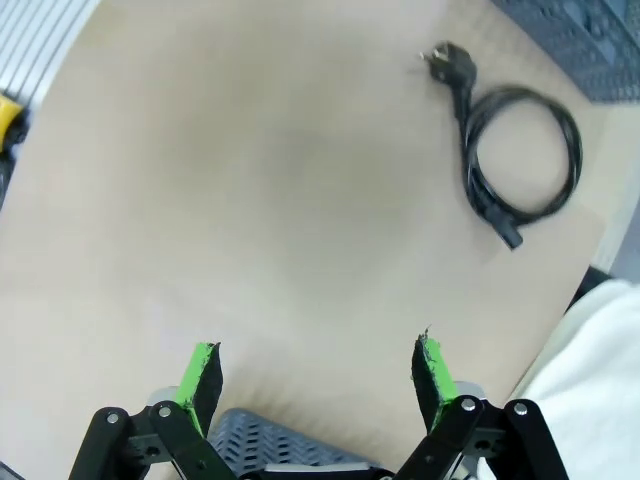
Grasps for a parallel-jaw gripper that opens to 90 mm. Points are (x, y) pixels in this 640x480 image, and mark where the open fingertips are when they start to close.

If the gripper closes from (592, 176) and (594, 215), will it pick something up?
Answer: No

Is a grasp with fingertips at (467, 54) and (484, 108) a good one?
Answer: No

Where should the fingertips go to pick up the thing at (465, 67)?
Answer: [[507, 77], [515, 113]]

